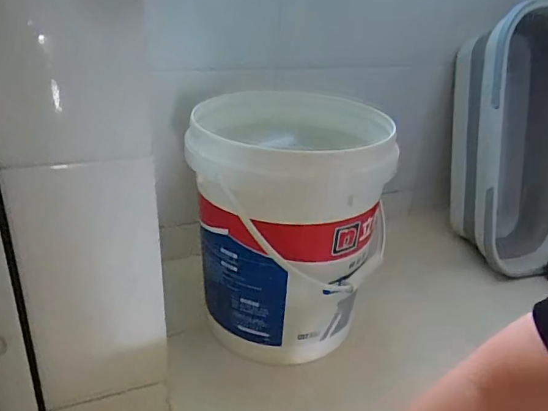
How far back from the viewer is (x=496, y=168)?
99.0 cm

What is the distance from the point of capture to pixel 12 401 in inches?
18.77

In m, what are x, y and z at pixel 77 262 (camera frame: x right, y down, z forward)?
(-0.200, 0.059, 0.483)

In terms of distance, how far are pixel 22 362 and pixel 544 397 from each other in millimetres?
457

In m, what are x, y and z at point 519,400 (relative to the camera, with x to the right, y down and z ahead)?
(0.128, 0.102, 0.239)

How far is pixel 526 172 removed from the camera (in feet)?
3.370

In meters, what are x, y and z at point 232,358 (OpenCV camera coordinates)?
(-0.065, 0.240, 0.732)

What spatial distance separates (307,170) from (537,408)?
356 millimetres

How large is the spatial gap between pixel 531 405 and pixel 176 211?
2.544 ft

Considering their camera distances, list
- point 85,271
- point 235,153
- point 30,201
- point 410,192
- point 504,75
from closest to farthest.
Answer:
point 30,201, point 85,271, point 235,153, point 504,75, point 410,192

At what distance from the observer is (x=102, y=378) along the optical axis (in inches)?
21.65

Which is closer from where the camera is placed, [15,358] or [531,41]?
[15,358]

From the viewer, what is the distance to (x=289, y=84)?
3.066ft

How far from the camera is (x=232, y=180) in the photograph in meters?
0.568

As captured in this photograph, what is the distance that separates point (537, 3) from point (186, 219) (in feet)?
2.513

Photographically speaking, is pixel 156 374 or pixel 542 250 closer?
pixel 156 374

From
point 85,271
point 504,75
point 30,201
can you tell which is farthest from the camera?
point 504,75

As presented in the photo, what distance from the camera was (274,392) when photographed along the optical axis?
73.2 centimetres

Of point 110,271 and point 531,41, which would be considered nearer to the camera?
point 110,271

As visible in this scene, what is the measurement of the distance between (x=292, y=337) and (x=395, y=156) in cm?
31.0

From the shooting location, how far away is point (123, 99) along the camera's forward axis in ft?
1.637

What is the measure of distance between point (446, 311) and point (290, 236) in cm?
54.5

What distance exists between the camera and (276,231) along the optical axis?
1.970 feet
